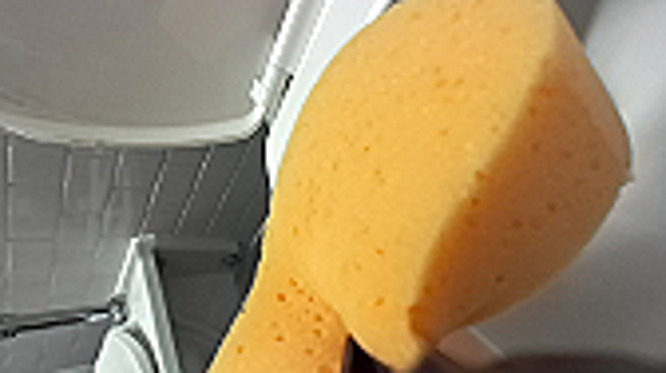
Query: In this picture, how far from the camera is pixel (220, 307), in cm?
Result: Its depth is about 96.2 centimetres.
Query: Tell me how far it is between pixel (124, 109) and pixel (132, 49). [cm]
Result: Just about 5.2 centimetres.
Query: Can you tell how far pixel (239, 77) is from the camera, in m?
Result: The depth is 0.318 metres.
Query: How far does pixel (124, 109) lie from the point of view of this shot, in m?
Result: 0.301 metres, roughly.
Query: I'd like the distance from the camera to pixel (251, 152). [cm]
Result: It's roughly 79.6 centimetres from the lens.
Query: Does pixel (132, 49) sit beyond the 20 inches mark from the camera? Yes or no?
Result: no
